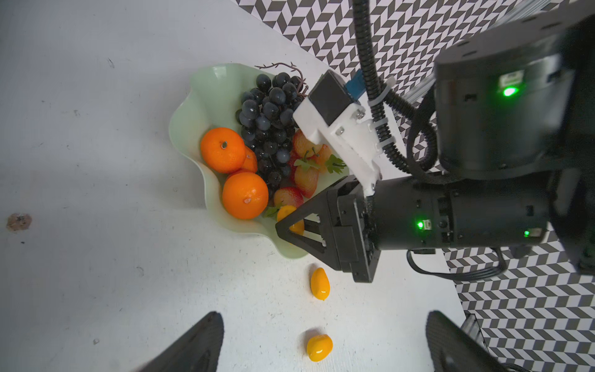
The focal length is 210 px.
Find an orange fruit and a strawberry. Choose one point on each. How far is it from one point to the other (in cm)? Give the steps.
Orange fruit: at (244, 188), depth ≈ 19.5 cm
Strawberry: at (300, 148), depth ≈ 26.2 cm
Gap in the image plane ≈ 7.0 cm
Depth gap = 26.2 - 19.5 = 6.7 cm
Distance = √(gap in the image plane² + depth gap²) = √(7.0² + 6.7²) = 9.7 cm
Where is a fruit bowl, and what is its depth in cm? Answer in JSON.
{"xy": [211, 104], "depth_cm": 22.4}
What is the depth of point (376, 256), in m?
0.17
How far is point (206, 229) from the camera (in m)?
0.22
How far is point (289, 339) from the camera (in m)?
0.24
